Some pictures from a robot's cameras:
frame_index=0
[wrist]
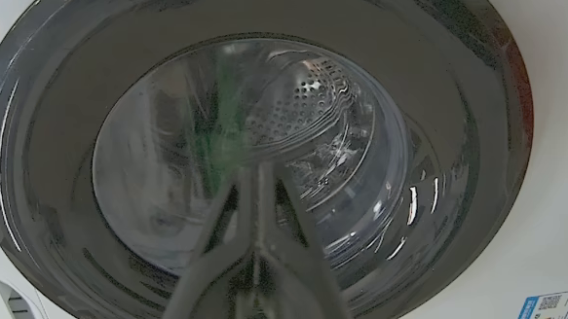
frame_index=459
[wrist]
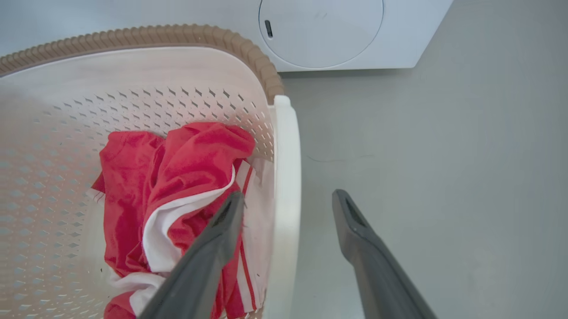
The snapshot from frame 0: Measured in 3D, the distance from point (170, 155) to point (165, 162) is 1.0 centimetres.
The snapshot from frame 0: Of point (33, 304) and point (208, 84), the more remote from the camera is point (33, 304).
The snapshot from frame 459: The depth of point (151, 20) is 19.9 centimetres.
